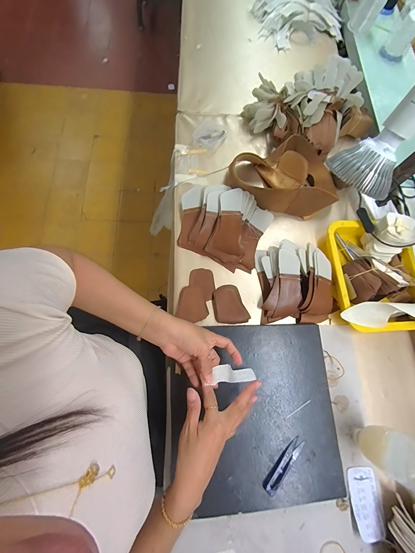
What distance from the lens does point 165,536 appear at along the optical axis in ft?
1.002

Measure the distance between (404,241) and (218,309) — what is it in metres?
0.420

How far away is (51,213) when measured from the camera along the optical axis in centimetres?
125.7

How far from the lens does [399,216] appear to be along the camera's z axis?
52.1 centimetres

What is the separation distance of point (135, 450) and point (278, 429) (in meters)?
0.282

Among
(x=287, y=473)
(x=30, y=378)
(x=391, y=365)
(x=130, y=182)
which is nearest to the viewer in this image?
(x=30, y=378)

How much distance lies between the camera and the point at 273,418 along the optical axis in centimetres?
44.3

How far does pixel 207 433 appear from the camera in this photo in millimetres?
325

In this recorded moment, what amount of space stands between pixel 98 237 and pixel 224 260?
38.67 inches

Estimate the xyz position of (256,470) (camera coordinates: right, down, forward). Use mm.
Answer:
(85, 339, 414)

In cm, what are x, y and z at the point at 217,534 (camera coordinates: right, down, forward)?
(1.7, 43.6, 40.0)

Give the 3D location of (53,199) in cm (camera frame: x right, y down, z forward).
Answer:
(-83.8, -42.1, 129.1)

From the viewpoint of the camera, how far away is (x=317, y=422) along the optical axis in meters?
0.444

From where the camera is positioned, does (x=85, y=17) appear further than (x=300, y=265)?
Yes

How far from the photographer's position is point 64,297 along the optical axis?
25.7 cm

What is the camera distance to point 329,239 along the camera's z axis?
54.3cm

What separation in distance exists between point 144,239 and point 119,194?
335 millimetres

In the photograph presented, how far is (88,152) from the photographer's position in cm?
143.3

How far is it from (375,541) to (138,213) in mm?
1439

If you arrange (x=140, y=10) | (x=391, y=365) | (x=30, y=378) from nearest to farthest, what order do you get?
1. (x=30, y=378)
2. (x=391, y=365)
3. (x=140, y=10)

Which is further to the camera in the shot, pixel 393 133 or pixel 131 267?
pixel 131 267

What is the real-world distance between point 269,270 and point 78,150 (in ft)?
4.850

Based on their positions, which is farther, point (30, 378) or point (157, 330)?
point (157, 330)
